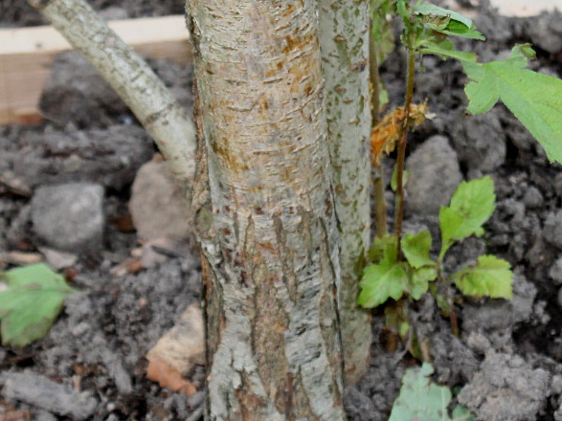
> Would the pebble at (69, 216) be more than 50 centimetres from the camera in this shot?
Yes
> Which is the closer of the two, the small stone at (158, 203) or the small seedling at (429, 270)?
The small seedling
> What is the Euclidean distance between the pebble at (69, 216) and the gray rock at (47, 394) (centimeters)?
10.9 centimetres
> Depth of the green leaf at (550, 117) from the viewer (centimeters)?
46.3 centimetres
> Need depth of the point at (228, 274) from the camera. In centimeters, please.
52.6 centimetres
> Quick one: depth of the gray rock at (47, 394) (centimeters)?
61.5 centimetres
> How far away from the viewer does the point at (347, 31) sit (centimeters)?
52.3 centimetres
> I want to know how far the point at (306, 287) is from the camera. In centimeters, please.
53.0 centimetres
